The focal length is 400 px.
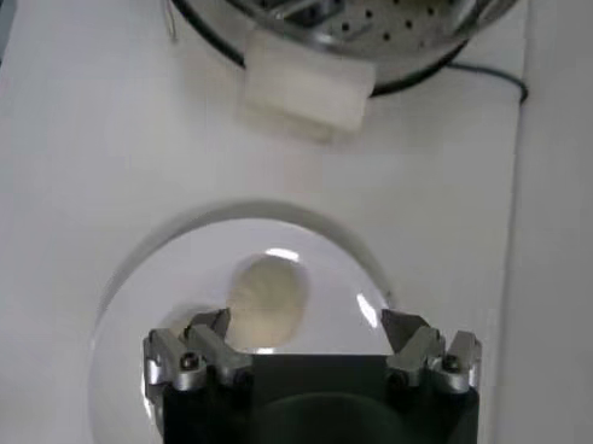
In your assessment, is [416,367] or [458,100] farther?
[458,100]

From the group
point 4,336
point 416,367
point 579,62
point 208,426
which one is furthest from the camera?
point 579,62

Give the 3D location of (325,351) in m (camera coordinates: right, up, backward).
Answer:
(0.029, -0.133, -0.404)

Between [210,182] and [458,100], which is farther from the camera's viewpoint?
[458,100]

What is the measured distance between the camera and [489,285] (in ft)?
1.490

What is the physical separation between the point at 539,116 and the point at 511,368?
302mm

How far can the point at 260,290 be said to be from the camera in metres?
0.394

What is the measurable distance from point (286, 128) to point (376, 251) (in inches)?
6.43

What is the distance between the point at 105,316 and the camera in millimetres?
363

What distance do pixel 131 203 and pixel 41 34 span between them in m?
0.195

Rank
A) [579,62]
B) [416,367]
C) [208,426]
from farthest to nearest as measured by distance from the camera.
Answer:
[579,62], [416,367], [208,426]

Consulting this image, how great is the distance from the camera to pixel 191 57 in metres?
0.410

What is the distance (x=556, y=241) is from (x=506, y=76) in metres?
0.206

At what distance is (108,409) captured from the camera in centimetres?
36.0

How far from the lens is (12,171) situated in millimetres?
371

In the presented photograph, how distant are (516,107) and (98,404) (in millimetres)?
559

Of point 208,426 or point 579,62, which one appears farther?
point 579,62

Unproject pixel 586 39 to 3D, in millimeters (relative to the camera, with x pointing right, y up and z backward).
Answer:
(322, 203, -444)

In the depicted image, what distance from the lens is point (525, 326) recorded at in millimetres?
459

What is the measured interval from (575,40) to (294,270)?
417mm

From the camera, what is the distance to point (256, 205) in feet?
1.341

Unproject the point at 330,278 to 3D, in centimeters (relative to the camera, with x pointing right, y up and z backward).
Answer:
(3.4, -5.7, -40.2)

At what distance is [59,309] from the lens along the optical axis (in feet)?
1.197
